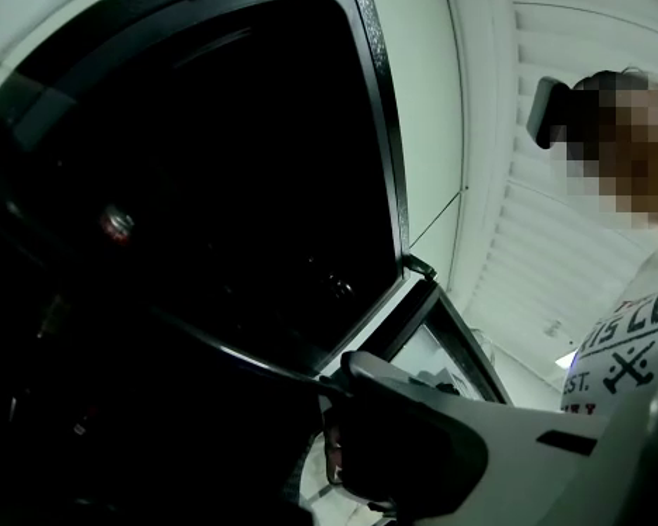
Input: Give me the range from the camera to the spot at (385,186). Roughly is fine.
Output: 19 cm.
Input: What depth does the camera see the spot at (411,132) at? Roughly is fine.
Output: 101 cm.
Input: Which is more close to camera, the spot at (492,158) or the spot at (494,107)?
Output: The spot at (494,107).
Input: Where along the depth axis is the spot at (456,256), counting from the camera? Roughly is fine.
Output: 242 cm.
